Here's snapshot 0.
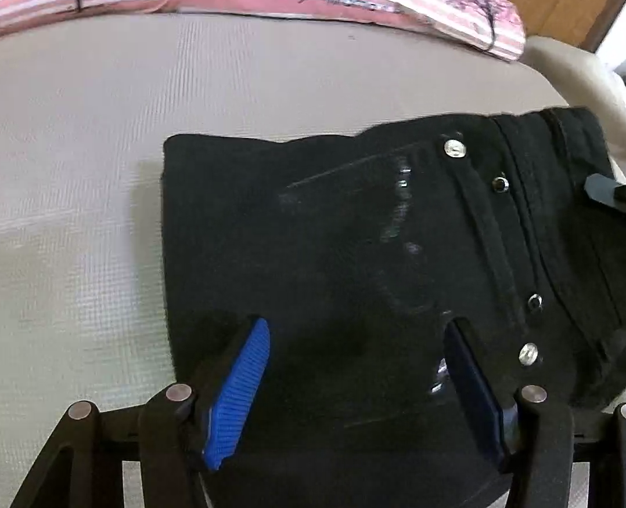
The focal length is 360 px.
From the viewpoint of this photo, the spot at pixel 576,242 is 150 mm away.
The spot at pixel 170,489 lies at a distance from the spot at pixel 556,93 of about 752 mm.
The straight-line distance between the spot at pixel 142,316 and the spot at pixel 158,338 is 15 mm.
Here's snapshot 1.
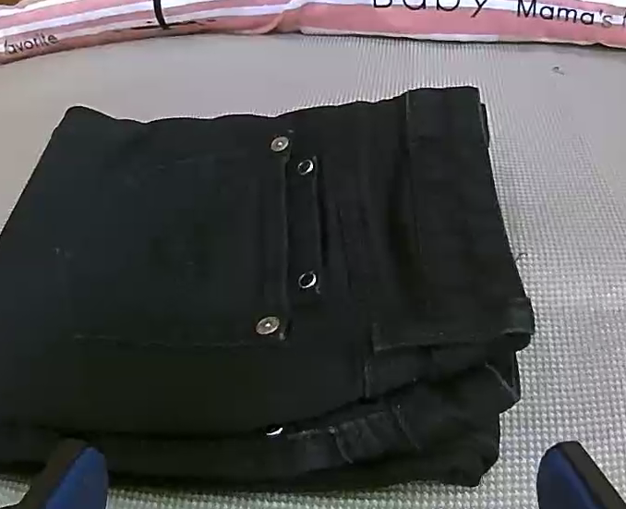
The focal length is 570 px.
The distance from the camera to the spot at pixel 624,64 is 408 mm.
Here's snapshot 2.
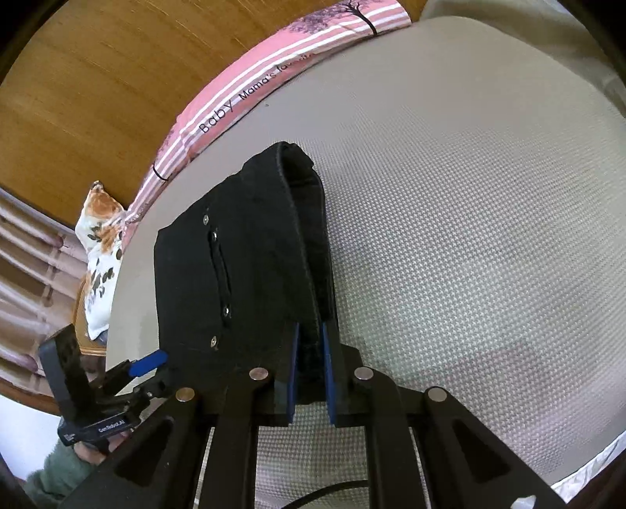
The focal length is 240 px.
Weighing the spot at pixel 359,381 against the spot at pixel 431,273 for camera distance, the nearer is the spot at pixel 359,381.
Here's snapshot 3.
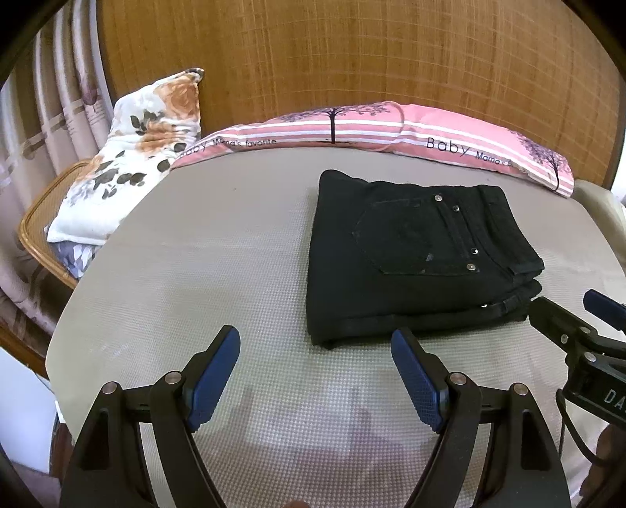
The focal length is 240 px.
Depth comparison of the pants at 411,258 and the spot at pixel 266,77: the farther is the spot at pixel 266,77.
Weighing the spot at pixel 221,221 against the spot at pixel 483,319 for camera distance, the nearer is the spot at pixel 483,319.
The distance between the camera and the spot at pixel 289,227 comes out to 319 mm.
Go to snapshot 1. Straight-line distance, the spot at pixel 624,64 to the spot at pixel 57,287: 452 mm.
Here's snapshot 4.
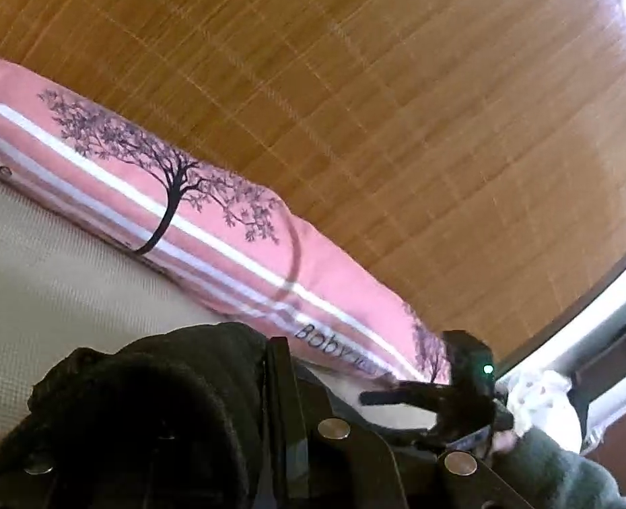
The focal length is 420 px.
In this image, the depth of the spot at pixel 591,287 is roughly 961 mm.
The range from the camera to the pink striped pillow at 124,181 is 288 mm.
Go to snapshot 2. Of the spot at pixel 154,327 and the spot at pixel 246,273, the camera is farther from the spot at pixel 154,327.
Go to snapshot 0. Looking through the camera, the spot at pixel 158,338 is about 170 mm away.
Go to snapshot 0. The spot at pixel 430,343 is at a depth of 134 mm.
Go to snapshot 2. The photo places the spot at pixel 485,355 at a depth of 94 mm.
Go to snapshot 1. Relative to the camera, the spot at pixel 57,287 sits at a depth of 266 mm.
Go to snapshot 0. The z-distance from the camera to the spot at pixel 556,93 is 512 mm.
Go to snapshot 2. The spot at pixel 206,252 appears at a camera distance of 199 mm.
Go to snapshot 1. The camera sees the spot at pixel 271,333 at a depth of 219 mm.
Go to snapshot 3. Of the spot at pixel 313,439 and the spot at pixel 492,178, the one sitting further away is the spot at pixel 492,178.
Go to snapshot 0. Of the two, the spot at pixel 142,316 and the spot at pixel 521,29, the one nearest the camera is the spot at pixel 142,316.
